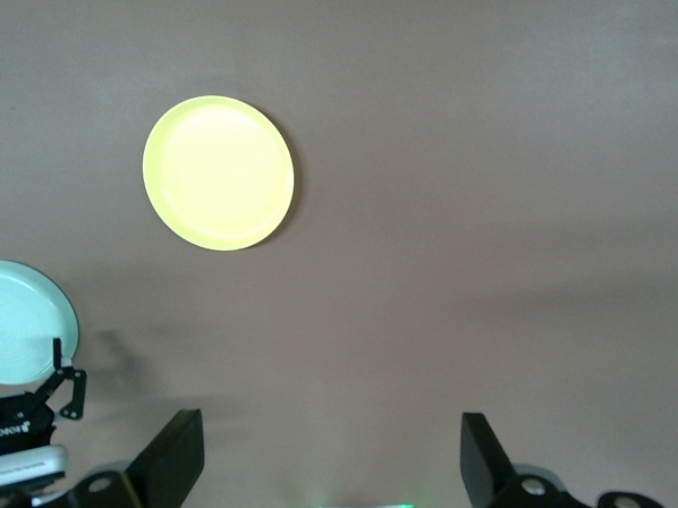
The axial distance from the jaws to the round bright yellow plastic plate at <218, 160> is 15.5 inches.
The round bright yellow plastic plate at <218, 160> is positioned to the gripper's left.
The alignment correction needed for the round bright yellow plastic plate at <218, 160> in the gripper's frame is 6.5 inches left and 5.6 inches up.
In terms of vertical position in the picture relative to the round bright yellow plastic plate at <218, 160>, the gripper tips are further down.
